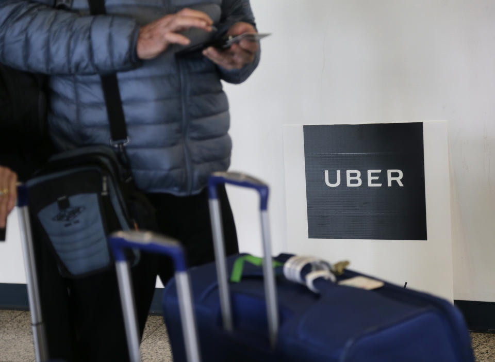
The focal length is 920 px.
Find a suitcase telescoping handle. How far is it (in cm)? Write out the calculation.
Pixel: (221, 252)
Edges: (229, 172), (273, 345)
Size in pixels = sqrt((273 - 229)^2 + (345 - 172)^2) = 179 px
True size ≈ 39.0 cm
Depth = focal length * true size / size in pixels = 920 * 39.0 / 179 = 200.4 cm
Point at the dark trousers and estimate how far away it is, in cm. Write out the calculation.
Pixel: (192, 228)
Edges: (159, 230), (234, 225)
Size in pixels = sqrt((234 - 159)^2 + (230 - 225)^2) = 75 px
True size ≈ 22.3 cm
Depth = focal length * true size / size in pixels = 920 * 22.3 / 75 = 273.5 cm
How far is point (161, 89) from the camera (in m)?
2.570
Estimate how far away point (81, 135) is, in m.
2.598
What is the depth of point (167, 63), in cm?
257.2
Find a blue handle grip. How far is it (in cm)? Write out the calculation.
Pixel: (147, 246)
Edges: (108, 237), (183, 253)
Size in pixels = sqrt((183 - 108)^2 + (253 - 237)^2) = 77 px
True size ≈ 15.1 cm
Depth = focal length * true size / size in pixels = 920 * 15.1 / 77 = 180.4 cm
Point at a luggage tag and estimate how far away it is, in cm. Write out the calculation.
Pixel: (362, 283)
Edges: (339, 281), (384, 284)
Size in pixels = sqrt((384 - 339)^2 + (284 - 281)^2) = 45 px
True size ≈ 10.6 cm
Depth = focal length * true size / size in pixels = 920 * 10.6 / 45 = 216.7 cm
